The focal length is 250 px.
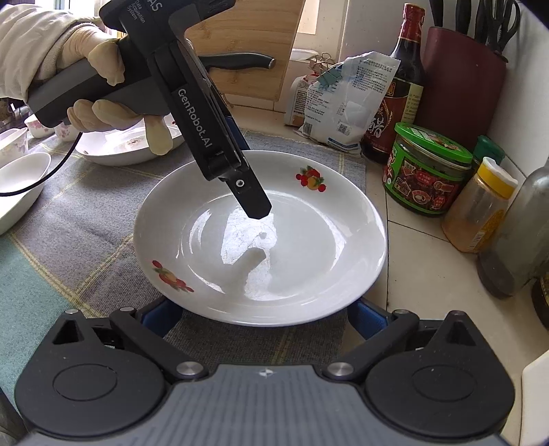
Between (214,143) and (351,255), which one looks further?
(351,255)

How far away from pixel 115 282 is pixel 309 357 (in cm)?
14.1

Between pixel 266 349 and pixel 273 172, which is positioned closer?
pixel 266 349

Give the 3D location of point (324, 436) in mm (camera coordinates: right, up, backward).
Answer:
(11, -37, -34)

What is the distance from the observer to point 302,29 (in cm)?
39.9

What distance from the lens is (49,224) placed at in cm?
18.9

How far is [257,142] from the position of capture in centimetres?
33.1

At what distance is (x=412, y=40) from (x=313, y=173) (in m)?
0.24

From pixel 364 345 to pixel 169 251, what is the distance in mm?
129

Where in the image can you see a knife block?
[460,79]

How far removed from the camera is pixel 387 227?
0.23 m

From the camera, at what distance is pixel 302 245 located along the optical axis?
176 mm

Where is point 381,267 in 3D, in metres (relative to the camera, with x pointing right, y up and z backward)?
(0.062, -0.018, -0.126)

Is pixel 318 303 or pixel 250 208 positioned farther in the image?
pixel 250 208

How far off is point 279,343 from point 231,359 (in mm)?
29

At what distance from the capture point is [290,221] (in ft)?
0.64

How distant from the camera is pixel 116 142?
12.14 inches

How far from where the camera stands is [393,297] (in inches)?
6.77
